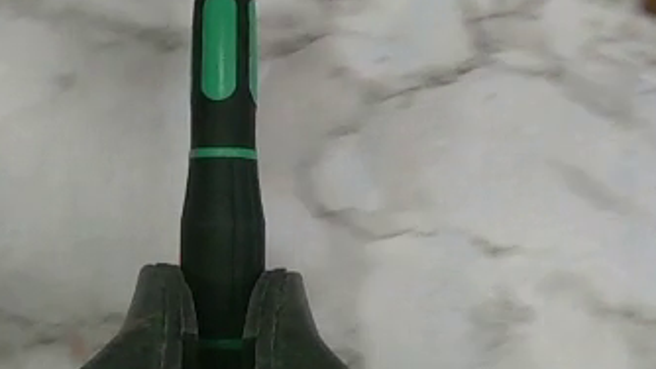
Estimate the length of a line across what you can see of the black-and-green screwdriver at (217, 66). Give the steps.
Real size ≈ 1.2 cm
Edges: (191, 66), (256, 66)
Size in the image = 256 - 191 = 65 px
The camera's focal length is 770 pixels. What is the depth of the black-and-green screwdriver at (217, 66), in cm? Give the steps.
Depth = focal length × real size / size in the image = 770 × 1.2 / 65 = 14.2 cm
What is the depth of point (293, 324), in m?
0.112
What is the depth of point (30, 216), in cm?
19.5
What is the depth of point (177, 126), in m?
0.199
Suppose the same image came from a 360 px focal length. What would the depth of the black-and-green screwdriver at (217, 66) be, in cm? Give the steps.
Depth = focal length × real size / size in the image = 360 × 1.2 / 65 = 6.6 cm
